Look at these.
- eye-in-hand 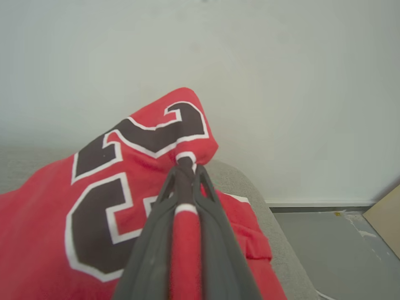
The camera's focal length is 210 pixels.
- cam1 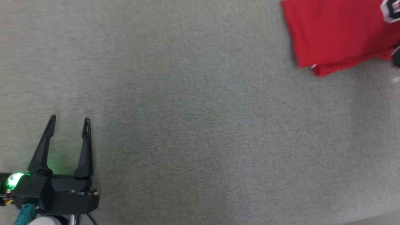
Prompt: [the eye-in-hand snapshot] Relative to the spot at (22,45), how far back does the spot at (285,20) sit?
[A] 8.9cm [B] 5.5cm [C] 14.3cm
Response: B

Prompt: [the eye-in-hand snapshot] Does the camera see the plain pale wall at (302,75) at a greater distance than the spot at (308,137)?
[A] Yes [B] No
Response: B

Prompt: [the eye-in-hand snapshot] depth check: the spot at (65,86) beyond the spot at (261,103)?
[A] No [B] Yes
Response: A

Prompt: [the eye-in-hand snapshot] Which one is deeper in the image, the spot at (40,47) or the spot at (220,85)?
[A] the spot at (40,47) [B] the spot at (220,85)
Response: B

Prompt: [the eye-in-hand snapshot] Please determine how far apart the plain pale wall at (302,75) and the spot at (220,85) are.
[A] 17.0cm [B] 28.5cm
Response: A

